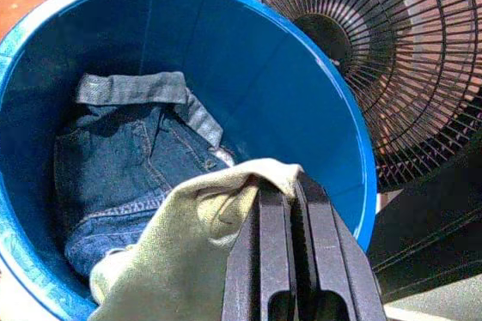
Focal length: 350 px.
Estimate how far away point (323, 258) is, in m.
0.07
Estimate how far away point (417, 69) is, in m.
0.34
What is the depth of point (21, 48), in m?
0.23
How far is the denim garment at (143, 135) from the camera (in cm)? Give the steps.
Physical size ≈ 18.1 cm
Edge pixels: (57, 197), (195, 98)
Apparent size = √((195 − 57)² + (197 − 98)²) = 170 px
Distance = focal length × physical size ÷ apparent size = 350 × 18.1 ÷ 170 = 37.3 cm
